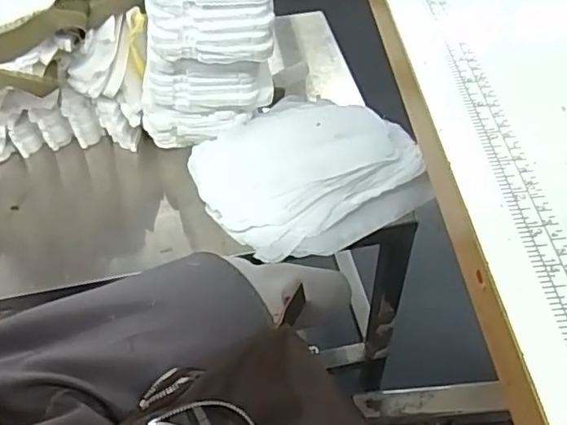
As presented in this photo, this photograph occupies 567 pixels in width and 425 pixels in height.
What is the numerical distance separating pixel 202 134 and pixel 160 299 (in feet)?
1.000

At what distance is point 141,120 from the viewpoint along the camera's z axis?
0.698m

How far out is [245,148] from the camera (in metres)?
0.692

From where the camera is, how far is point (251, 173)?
0.663 meters

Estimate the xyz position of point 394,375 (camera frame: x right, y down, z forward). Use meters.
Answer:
(0.194, 0.284, 0.984)

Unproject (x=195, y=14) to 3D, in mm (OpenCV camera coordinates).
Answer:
(-91, -203, 579)

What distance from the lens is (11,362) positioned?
0.420 meters

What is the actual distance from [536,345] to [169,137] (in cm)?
54.1

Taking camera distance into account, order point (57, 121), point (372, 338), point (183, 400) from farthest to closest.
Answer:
point (372, 338) > point (57, 121) > point (183, 400)

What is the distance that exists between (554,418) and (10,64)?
624 mm

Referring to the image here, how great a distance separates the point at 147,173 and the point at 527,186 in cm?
53.2

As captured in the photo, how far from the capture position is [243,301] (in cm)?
46.2

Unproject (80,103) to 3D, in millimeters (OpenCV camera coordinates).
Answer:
(-251, -134, 697)

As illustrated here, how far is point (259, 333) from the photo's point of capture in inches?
17.83

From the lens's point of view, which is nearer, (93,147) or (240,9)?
(240,9)

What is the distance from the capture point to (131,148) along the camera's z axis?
0.732 m

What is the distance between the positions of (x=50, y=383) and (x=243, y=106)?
39.5 centimetres

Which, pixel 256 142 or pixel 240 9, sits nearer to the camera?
pixel 240 9

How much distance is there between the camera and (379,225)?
0.644 m

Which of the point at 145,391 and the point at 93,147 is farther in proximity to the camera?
the point at 93,147

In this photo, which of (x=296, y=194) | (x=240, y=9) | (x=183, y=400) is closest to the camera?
(x=183, y=400)

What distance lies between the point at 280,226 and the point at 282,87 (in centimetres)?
24.8

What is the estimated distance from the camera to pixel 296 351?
44.7 centimetres
